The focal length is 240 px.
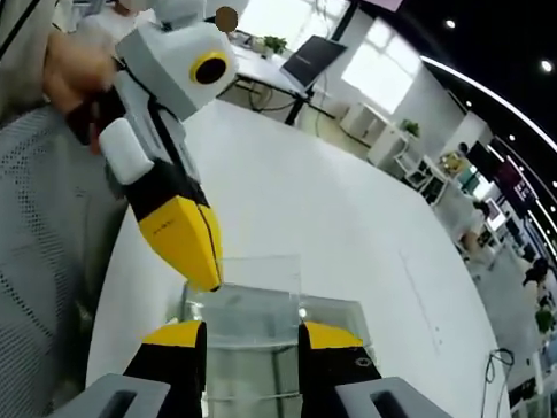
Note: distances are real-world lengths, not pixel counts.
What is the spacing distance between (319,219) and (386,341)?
25.6cm

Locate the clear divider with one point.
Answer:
(258, 272)

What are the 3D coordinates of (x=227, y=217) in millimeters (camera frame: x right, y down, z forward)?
(-74, 13, 350)

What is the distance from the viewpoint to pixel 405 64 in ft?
13.320

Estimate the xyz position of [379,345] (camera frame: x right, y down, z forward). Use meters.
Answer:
(0.162, 0.206, 0.310)

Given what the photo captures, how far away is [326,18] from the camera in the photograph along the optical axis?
3442 mm

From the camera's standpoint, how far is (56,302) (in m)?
0.143

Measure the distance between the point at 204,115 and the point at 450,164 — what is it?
4233mm

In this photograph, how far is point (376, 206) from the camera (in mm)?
670

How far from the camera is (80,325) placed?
0.170m

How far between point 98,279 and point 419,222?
3.124ft

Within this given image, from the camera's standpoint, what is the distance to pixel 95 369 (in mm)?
130

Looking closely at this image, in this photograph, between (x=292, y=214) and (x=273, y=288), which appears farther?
(x=292, y=214)

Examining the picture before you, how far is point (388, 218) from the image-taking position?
65.6cm

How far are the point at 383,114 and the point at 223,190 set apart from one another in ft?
17.628

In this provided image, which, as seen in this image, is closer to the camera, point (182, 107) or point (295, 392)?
point (182, 107)

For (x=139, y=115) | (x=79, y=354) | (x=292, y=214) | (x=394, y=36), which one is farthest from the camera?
(x=394, y=36)

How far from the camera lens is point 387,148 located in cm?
348.8
